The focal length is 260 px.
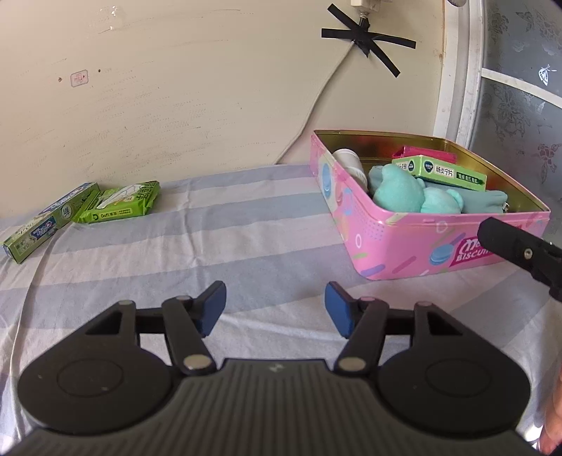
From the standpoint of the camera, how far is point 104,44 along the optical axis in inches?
10.57

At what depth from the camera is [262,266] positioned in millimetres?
246

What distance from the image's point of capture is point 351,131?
441 mm

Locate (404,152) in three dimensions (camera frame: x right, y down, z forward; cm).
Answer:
(19.8, -11.2, 35.1)

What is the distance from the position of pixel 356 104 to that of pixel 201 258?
41.2 cm

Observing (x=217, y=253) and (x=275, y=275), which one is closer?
(x=275, y=275)

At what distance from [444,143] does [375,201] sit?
0.352 metres

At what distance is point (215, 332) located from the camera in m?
0.185

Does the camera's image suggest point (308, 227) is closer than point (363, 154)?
Yes

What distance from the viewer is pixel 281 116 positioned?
0.435 m

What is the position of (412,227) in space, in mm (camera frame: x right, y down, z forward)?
(112, 1, 192)

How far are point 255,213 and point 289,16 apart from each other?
0.336 m

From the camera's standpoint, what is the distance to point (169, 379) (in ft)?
0.170

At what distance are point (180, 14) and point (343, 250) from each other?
41.2 cm

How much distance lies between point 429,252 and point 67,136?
1.768ft

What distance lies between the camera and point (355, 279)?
22.8 cm

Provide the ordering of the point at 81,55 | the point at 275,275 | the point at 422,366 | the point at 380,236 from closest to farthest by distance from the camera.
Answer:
the point at 422,366
the point at 380,236
the point at 275,275
the point at 81,55

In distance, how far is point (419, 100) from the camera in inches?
19.17

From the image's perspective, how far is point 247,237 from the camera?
0.284m

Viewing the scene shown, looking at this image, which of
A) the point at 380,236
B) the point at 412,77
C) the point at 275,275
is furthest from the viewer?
the point at 412,77

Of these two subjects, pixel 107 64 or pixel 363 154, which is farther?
pixel 363 154

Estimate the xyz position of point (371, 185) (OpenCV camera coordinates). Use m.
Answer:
(0.128, -0.053, 0.325)

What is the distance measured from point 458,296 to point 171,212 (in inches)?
13.80
